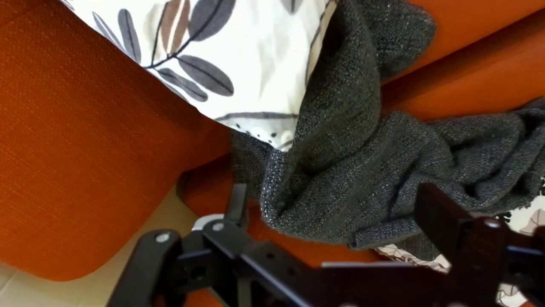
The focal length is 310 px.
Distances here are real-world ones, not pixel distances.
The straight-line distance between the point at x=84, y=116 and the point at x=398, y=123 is 32.0cm.
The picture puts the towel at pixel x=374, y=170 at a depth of 36.0cm.
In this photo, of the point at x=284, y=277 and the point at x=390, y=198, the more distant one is the point at x=390, y=198.
